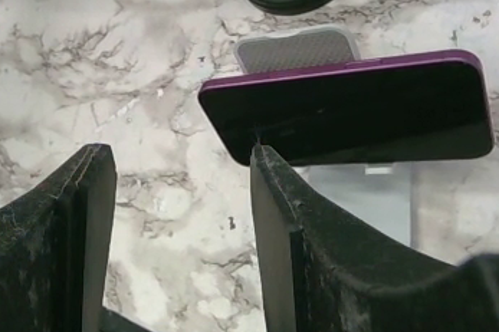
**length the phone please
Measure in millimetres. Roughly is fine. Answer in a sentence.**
It measures roughly 144 mm.

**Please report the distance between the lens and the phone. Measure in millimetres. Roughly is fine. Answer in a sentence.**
The camera is 288 mm from the phone.

